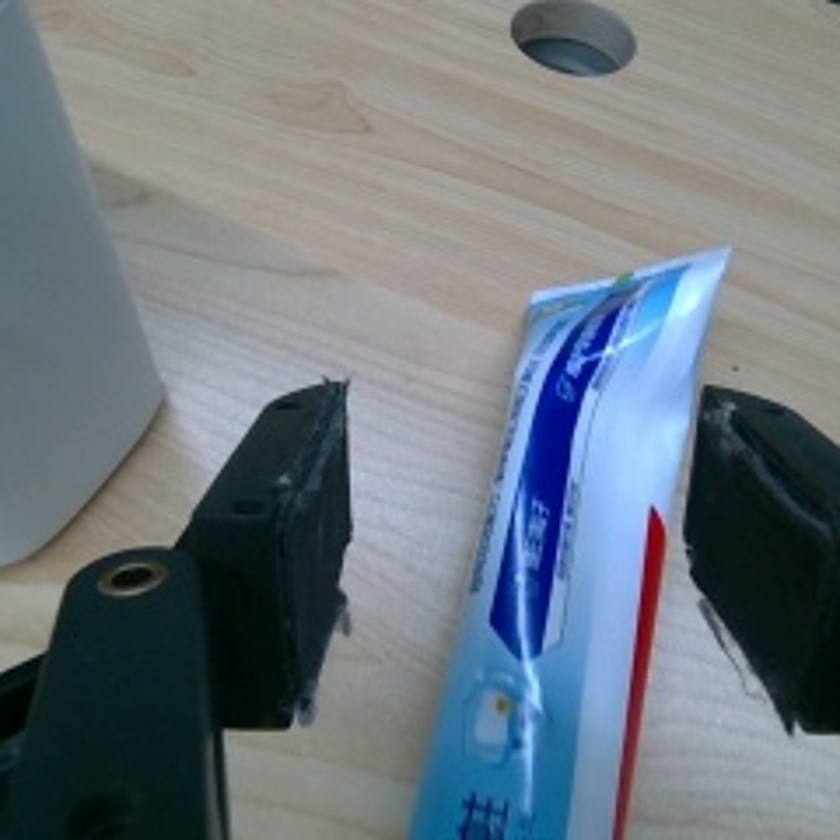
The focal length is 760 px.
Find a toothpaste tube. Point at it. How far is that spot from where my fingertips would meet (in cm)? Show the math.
Where the fingertips would meet: at (516, 478), depth: about 11.2 cm
Toothpaste tube: at (526, 775), depth: about 12.9 cm
Forward = object depth - fingertip depth = 12.9 - 11.2 = 1.7 cm
Right of the fingertips: about 0.3 cm
Down from the fingertips: about 5.2 cm
Total distance = sqrt(forward^2 + right^2 + down^2) = sqrt(1.7^2 + 0.3^2 + 5.2^2) = 5.5 cm
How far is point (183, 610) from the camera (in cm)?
6.5
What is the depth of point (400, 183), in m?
0.25
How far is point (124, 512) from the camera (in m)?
0.18
